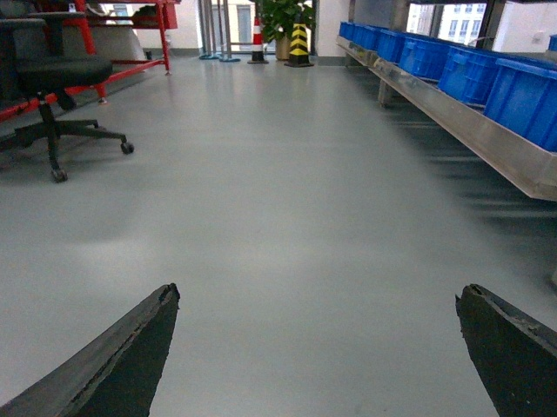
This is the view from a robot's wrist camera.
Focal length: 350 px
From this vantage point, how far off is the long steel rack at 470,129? 106.9 centimeters or so.
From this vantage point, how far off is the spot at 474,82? 117.3 centimeters or so.
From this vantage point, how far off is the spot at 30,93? 140.9 centimeters or so.
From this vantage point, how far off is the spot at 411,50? 165.6 centimeters or so.
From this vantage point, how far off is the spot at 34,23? 126.6 centimeters or so.
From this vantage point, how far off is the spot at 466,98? 121.4 centimeters or so.
